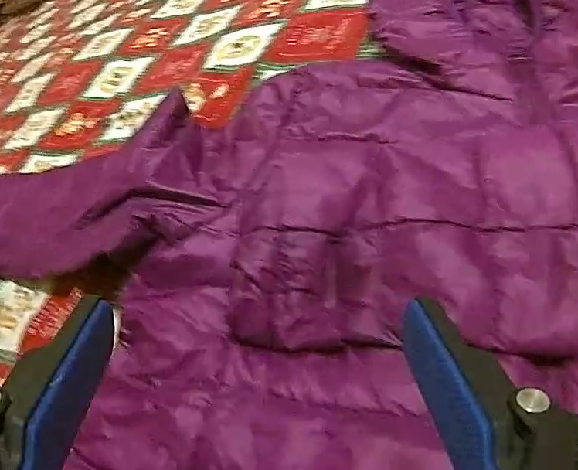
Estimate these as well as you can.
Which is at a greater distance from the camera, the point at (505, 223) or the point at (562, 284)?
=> The point at (505, 223).
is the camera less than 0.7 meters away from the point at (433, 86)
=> Yes.
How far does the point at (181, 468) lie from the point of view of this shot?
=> Around 0.210 meters.
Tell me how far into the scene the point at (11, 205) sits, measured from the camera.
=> Around 0.438 meters.
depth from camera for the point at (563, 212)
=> Around 0.223 meters.
